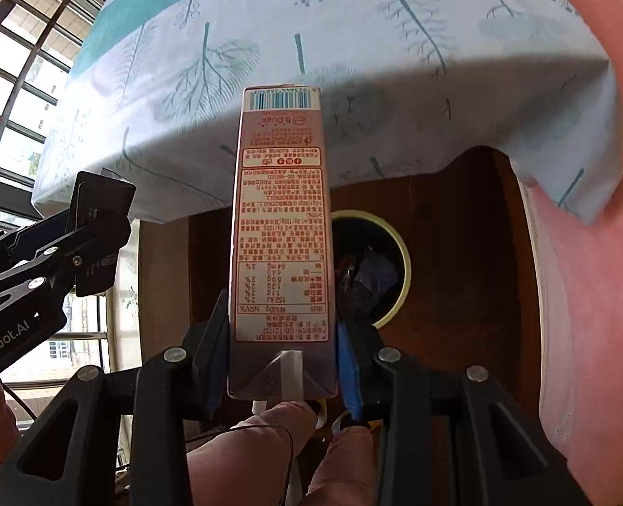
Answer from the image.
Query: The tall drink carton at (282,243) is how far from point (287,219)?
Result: approx. 0.9 cm
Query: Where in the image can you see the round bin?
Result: (389,271)
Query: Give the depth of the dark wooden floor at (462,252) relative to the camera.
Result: approx. 71.3 cm
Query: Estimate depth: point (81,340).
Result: approx. 57.8 cm
